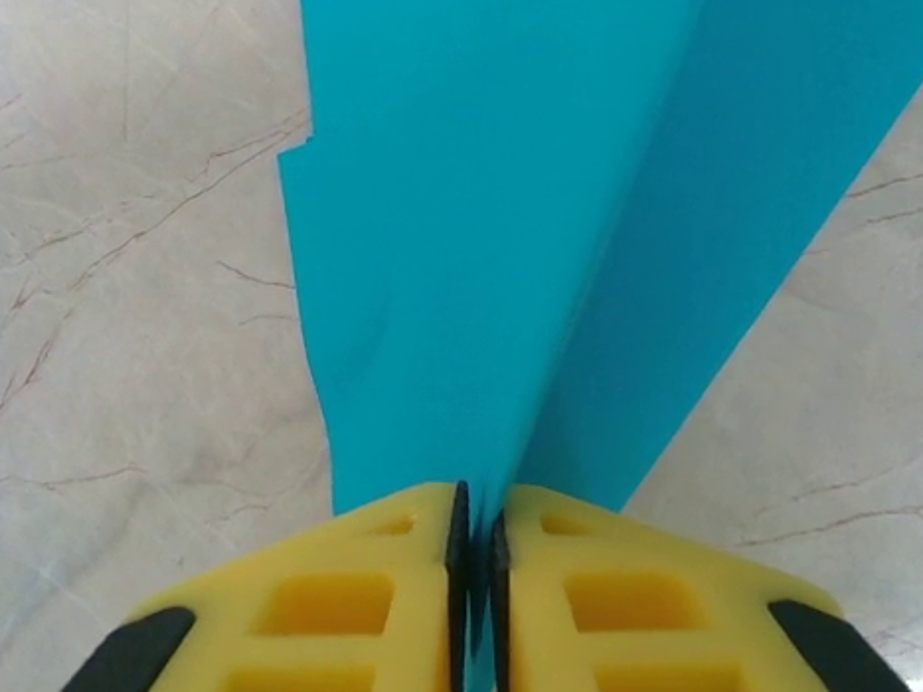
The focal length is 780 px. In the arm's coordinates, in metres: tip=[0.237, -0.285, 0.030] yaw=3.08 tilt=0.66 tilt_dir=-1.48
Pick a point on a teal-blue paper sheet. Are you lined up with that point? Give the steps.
Teal-blue paper sheet: pixel (629, 2)
Going straight down, the gripper lands at: (489, 506)
Offset right in the image ≈ 0.022 m
Offset up in the image ≈ 0.071 m
Image right, in the arm's axes = (cos(yaw), sin(yaw)) = (cos(3.08), sin(3.08)) = (-0.998, 0.062)
Image up, in the arm's axes = (-sin(yaw), cos(yaw)) = (-0.062, -0.998)
Move = offset right × image right + offset up × image up = 0.022 × (-0.998, 0.062) + 0.071 × (-0.062, -0.998) = (-0.026, -0.069) m
New position = tip + move = (0.237, -0.285) + (-0.026, -0.069) = (0.211, -0.354) m
Distance to move = √((-0.026)² + (-0.069)²) = 0.074 m
Lined up (within 0.02 m)? 0.074 ≥ 0.02, so no
